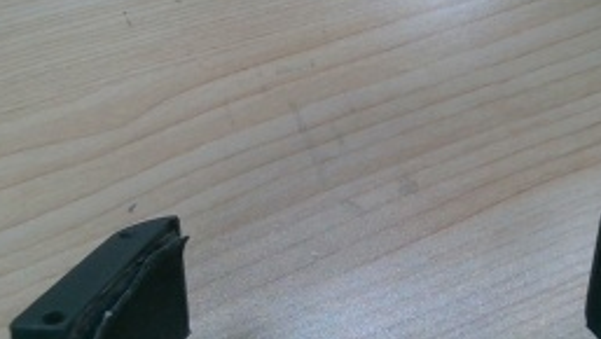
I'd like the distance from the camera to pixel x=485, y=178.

Estimated at 0.140m.

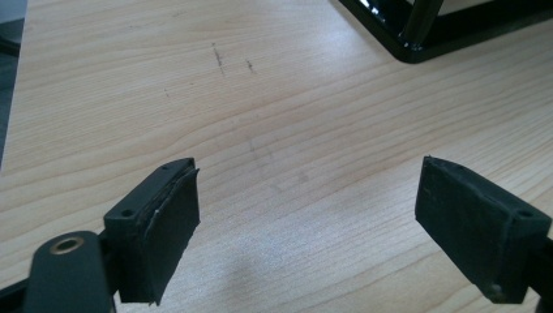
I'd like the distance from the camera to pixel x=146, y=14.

Estimated at 0.258m.

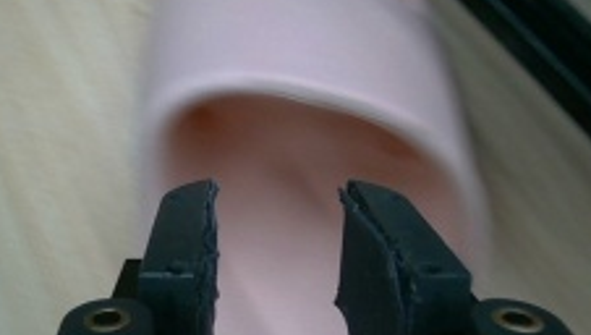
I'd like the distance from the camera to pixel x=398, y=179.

Estimated at 0.207m.

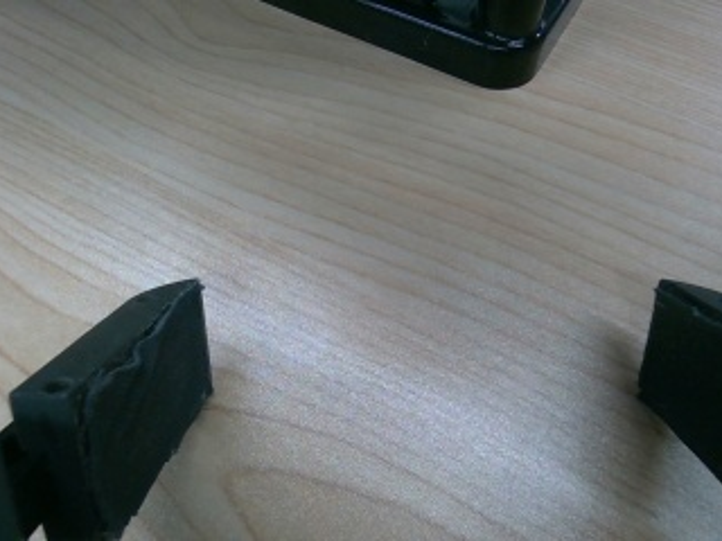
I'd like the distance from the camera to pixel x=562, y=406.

Estimated at 0.093m.

